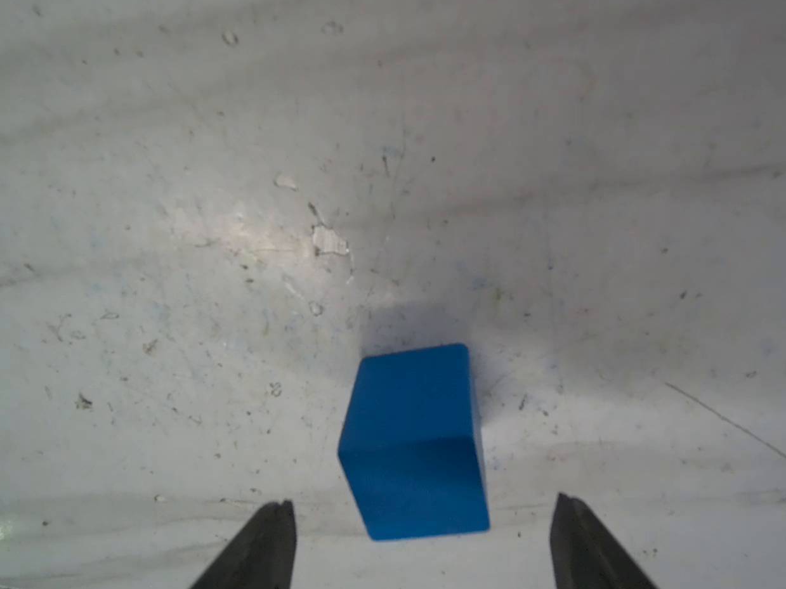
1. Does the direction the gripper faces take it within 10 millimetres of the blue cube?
No.
